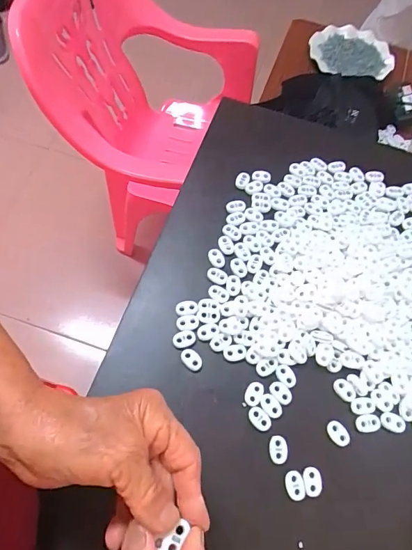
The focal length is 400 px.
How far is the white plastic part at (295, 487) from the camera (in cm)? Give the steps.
Edges: (291, 470), (297, 501)
Actual span ≈ 2.7 cm
Span in pixels = sqrt((297 - 291)^2 + (501 - 470)^2) = 32 px
Distance = focal length * actual span / span in pixels = 400 * 2.7 / 32 = 33.8 cm
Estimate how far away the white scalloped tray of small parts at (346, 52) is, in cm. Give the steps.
Edges: (308, 46), (394, 57)
Actual span ≈ 19.9 cm
Span in pixels = sqrt((394 - 308)^2 + (57 - 46)^2) = 87 px
Distance = focal length * actual span / span in pixels = 400 * 19.9 / 87 = 91.5 cm
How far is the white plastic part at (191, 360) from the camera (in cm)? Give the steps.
Edges: (191, 349), (191, 371)
Actual span ≈ 2.1 cm
Span in pixels = 371 - 349 = 22 px
Distance = focal length * actual span / span in pixels = 400 * 2.1 / 22 = 38.2 cm
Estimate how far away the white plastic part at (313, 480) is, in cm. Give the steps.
Edges: (310, 466), (316, 497)
Actual span ≈ 2.7 cm
Span in pixels = sqrt((316 - 310)^2 + (497 - 466)^2) = 32 px
Distance = focal length * actual span / span in pixels = 400 * 2.7 / 32 = 33.8 cm
